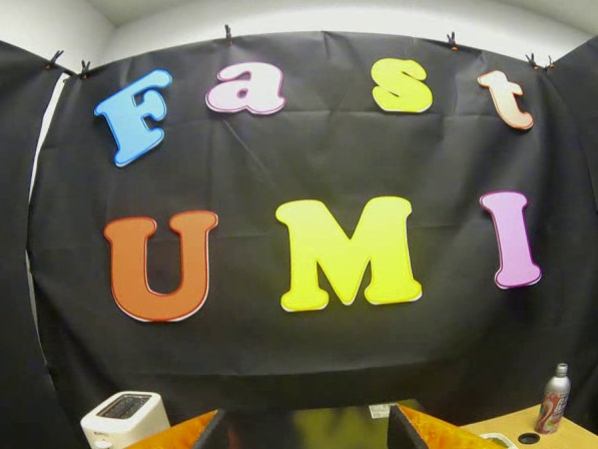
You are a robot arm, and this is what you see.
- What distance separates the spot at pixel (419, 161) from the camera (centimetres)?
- About 78.0 cm.
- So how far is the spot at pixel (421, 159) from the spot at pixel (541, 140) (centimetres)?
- About 42.2 cm.
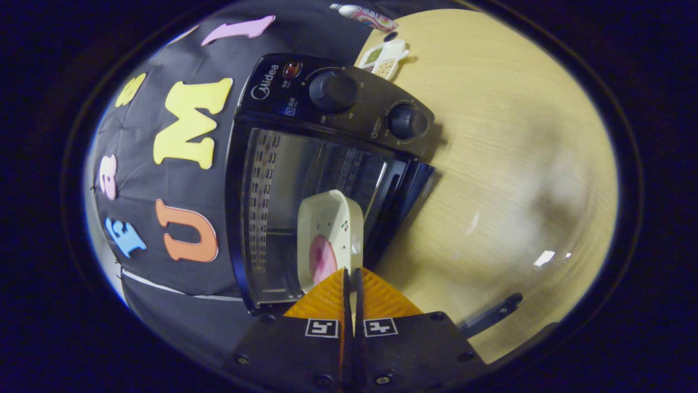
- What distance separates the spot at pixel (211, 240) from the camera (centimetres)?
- About 61.1 cm.
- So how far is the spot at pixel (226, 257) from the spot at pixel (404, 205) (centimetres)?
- About 88.1 cm.
